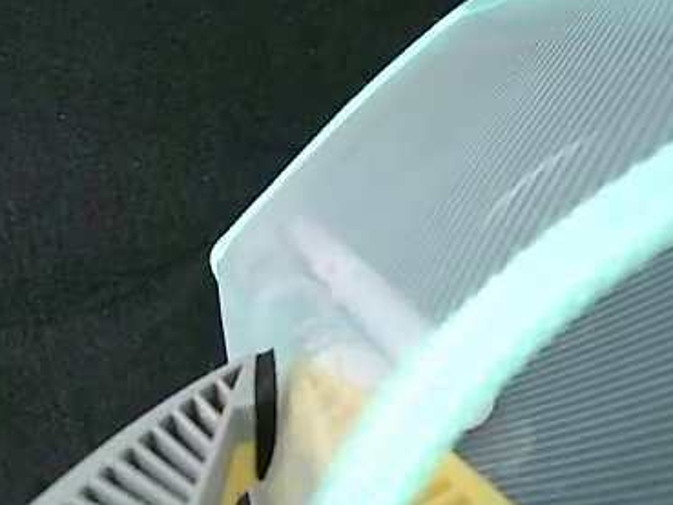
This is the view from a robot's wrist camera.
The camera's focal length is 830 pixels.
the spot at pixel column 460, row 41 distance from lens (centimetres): 24
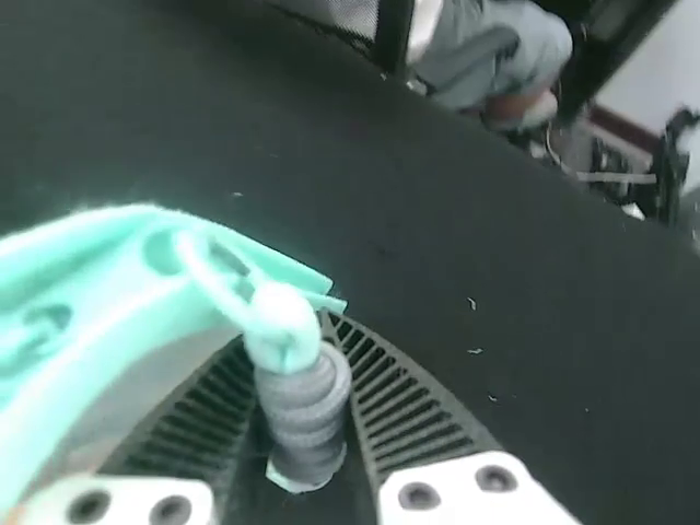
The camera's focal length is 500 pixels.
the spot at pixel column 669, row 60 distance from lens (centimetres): 145
